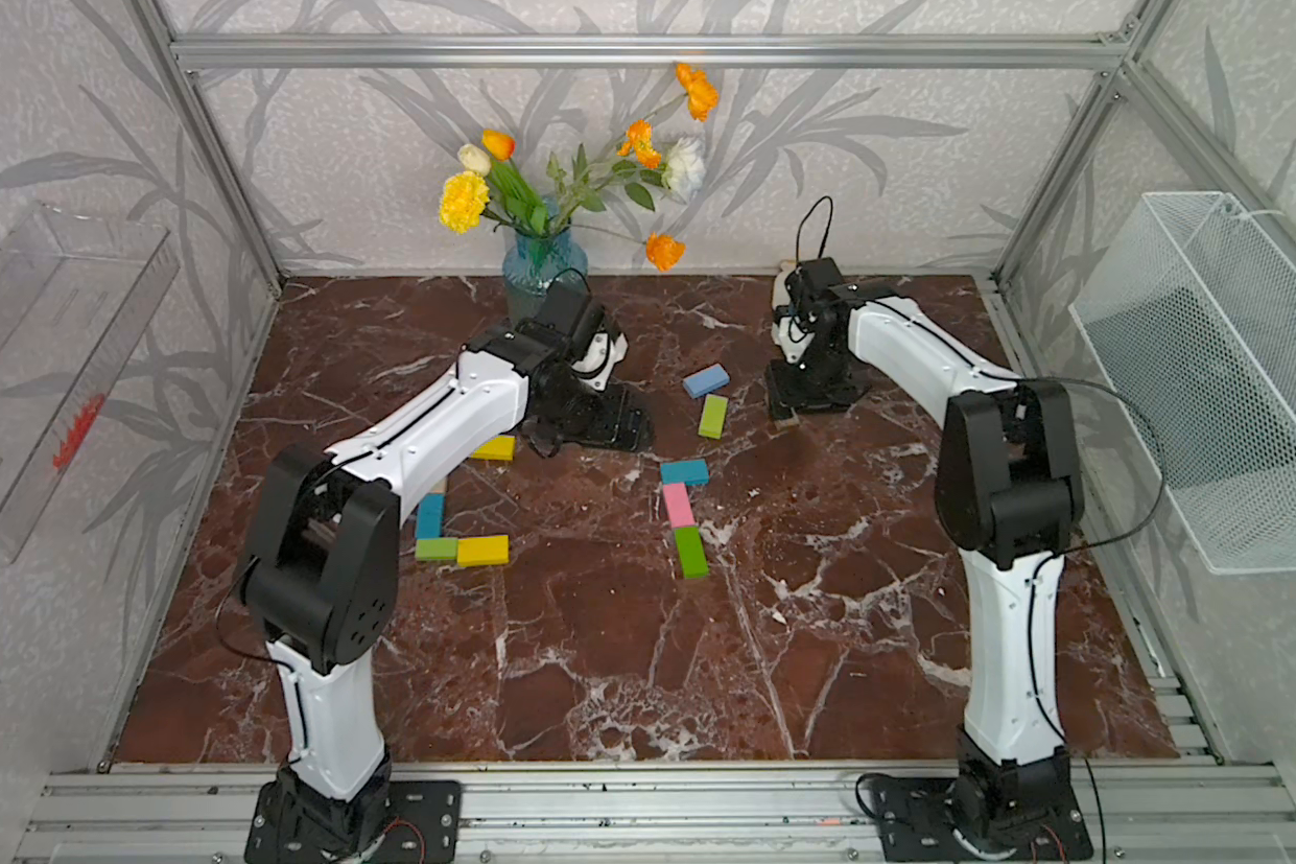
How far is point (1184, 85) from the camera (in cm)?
90.4
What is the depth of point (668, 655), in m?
0.862
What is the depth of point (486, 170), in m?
0.972
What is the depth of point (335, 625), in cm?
48.9
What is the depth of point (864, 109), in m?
1.056
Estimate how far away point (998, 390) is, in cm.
60.9
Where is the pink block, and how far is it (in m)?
(680, 509), 0.962 m
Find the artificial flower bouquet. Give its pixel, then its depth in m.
(492, 183), 1.009 m
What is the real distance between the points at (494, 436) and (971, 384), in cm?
38.9
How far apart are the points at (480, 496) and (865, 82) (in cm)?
74.5
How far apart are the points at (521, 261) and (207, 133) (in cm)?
45.1
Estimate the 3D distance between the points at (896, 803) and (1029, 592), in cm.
29.8
